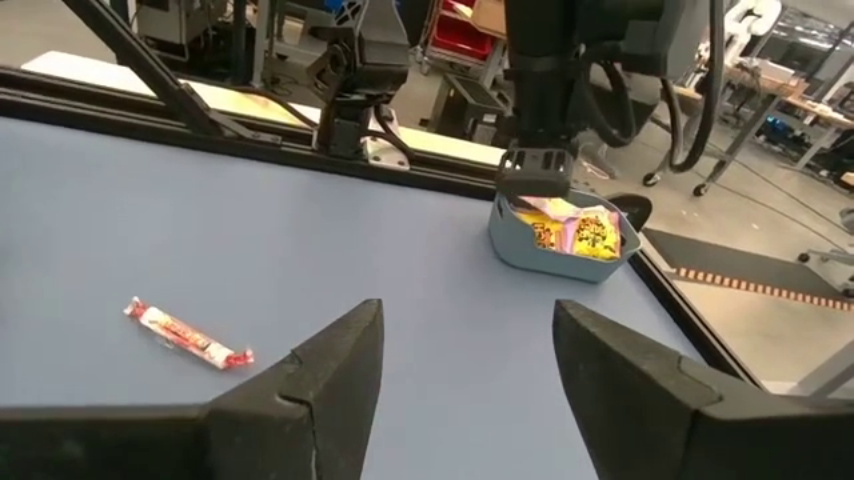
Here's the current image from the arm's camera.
I need to know whether the teal bin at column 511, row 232 is less than 200 millimetres from the hand's fingertips.
A. Yes
B. No
Answer: B
